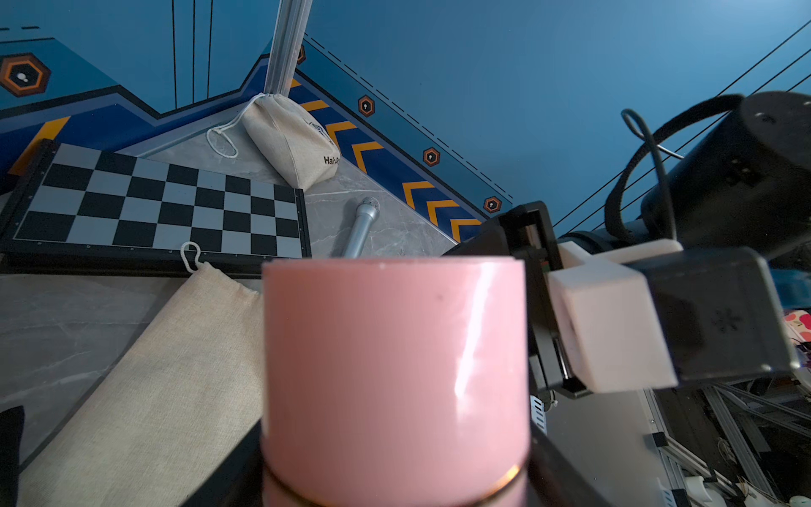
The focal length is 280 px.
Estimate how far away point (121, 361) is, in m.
0.298
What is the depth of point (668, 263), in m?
0.077
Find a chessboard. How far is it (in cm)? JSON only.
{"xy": [102, 212], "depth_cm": 33.6}
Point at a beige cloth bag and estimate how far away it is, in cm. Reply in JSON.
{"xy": [173, 409], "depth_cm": 30.1}
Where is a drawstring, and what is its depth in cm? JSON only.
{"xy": [218, 129], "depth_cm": 54.2}
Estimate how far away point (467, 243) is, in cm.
16.5
